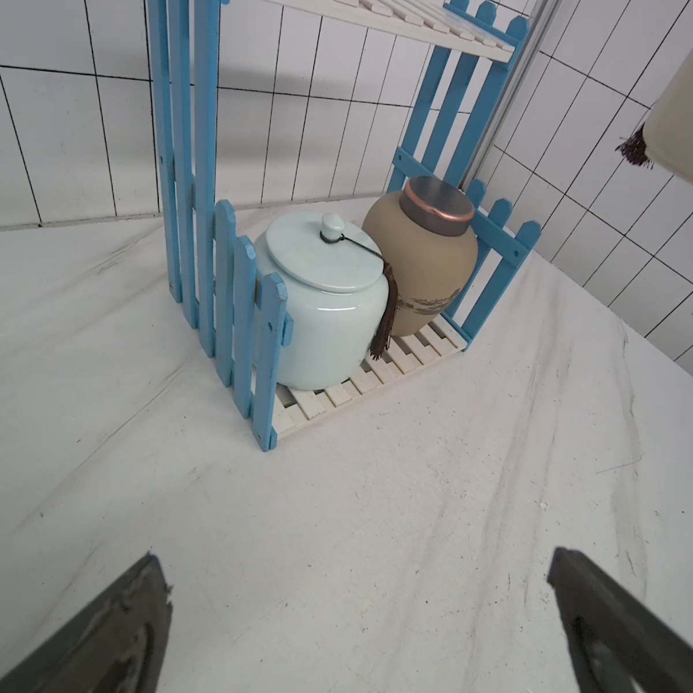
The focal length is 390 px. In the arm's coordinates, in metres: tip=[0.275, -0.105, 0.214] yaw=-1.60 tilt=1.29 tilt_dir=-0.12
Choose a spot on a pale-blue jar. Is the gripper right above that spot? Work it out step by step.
Pale-blue jar: pixel (323, 312)
Going straight down, the gripper lands at: (254, 692)
Offset right in the picture ≈ 0.003 m
Offset up in the picture ≈ 0.190 m
Picture right, in the arm's axes = (cos(yaw), sin(yaw)) = (cos(-1.60), sin(-1.60)) = (-0.029, -1.000)
Picture up, in the arm's axes = (-sin(yaw), cos(yaw)) = (1.000, -0.029)
Move = offset right × picture right + offset up × picture up = 0.003 × (-0.029, -1.000) + 0.190 × (1.000, -0.029) = (0.190, -0.009) m
Goal = tip + move = (0.275, -0.105) + (0.190, -0.009) = (0.465, -0.114) m
Length of the move = √(0.190² + (-0.009)²) = 0.190 m
Lined up (within 0.02 m)? 0.190 ≥ 0.02, so no
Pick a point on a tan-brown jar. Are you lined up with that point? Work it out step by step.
Tan-brown jar: pixel (425, 264)
Going straight down, the gripper lands at: (254, 692)
Offset right in the picture ≈ 0.094 m
Offset up in the picture ≈ 0.276 m
Picture right, in the arm's axes = (cos(yaw), sin(yaw)) = (cos(-1.60), sin(-1.60)) = (-0.029, -1.000)
Picture up, in the arm's axes = (-sin(yaw), cos(yaw)) = (1.000, -0.029)
Move = offset right × picture right + offset up × picture up = 0.094 × (-0.029, -1.000) + 0.276 × (1.000, -0.029) = (0.273, -0.102) m
Goal = tip + move = (0.275, -0.105) + (0.273, -0.102) = (0.548, -0.207) m
Length of the move = √(0.273² + (-0.102)²) = 0.291 m
Lined up (within 0.02 m)? 0.291 ≥ 0.02, so no
